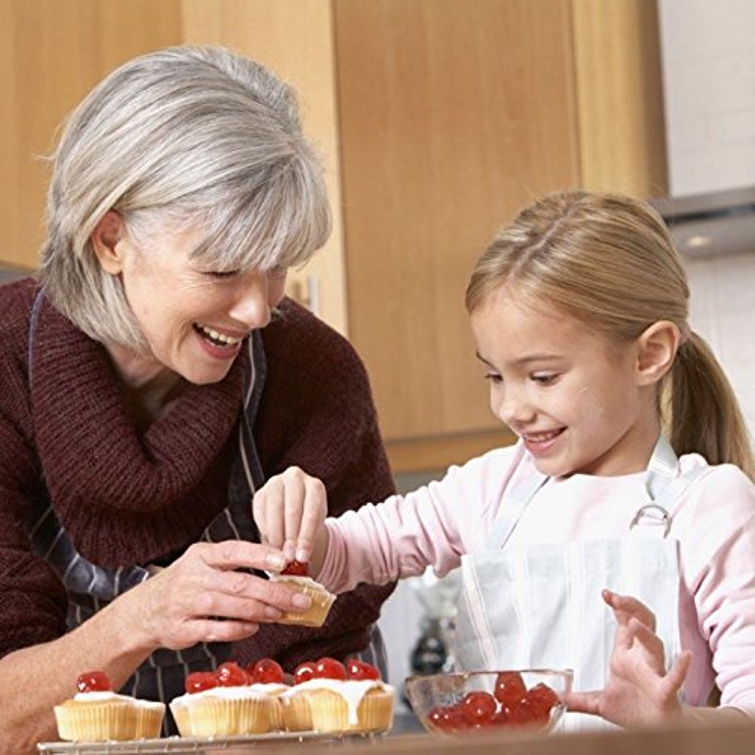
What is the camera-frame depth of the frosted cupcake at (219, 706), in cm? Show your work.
Edge pixels: (170, 706), (277, 695)
True size parallel to the image plane: about 6.1 cm
Apparent size = sqrt((277 - 170)^2 + (706 - 695)^2) = 108 px
Focal length: about 2940 px
Depth = focal length * true size / apparent size = 2940 * 6.1 / 108 = 166.1 cm
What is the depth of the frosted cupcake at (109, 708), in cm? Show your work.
Edge pixels: (54, 709), (165, 709)
True size parallel to the image plane: about 6.4 cm
Apparent size = 165 - 54 = 111 px
Depth = focal length * true size / apparent size = 2940 * 6.4 / 111 = 169.5 cm
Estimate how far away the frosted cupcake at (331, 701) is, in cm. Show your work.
Edge pixels: (281, 696), (394, 696)
True size parallel to the image plane: about 6.4 cm
Apparent size = 394 - 281 = 113 px
Depth = focal length * true size / apparent size = 2940 * 6.4 / 113 = 166.5 cm
